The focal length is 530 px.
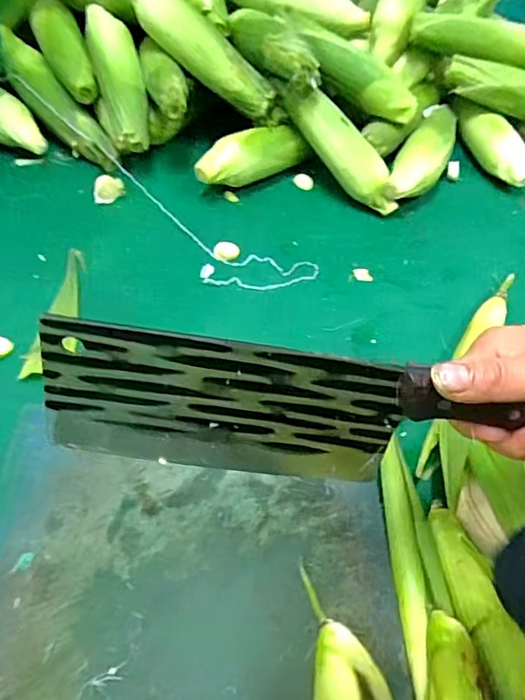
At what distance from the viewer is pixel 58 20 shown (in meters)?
0.722

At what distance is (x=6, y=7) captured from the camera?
0.746 m

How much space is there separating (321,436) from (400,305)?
13.19 inches

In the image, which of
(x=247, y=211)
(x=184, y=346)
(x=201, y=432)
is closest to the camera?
(x=184, y=346)

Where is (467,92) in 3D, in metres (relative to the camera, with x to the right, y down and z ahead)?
(0.283, -0.355, 0.731)

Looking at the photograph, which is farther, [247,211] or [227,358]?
[247,211]

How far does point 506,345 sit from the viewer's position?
0.275 meters

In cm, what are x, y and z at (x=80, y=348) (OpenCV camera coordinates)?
(-8.9, -0.1, 26.2)

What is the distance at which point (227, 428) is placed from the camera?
0.296 meters

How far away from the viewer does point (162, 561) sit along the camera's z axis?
1.336 ft

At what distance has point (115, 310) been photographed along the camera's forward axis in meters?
0.561

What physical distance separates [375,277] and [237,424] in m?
0.380

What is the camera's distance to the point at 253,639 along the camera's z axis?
38.3 cm

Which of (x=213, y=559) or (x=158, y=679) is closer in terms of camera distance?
(x=158, y=679)

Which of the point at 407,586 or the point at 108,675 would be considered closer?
the point at 108,675

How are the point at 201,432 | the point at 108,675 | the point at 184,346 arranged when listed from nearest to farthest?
the point at 184,346 < the point at 201,432 < the point at 108,675

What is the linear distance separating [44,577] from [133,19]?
661mm

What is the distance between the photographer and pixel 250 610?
394mm

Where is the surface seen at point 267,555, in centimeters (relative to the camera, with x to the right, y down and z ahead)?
(0.4, 15.9, 41.1)

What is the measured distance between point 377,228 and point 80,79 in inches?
16.86

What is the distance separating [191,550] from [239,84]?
536 mm

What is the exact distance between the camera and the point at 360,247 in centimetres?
64.6

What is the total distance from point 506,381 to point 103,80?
2.144ft
